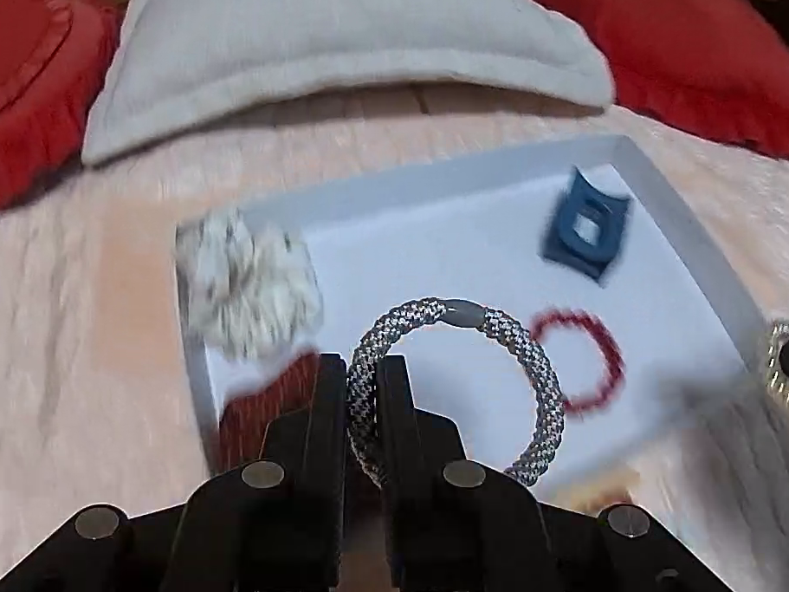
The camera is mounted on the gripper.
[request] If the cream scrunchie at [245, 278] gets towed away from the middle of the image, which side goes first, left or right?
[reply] left
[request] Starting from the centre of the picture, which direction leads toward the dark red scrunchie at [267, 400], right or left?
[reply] left
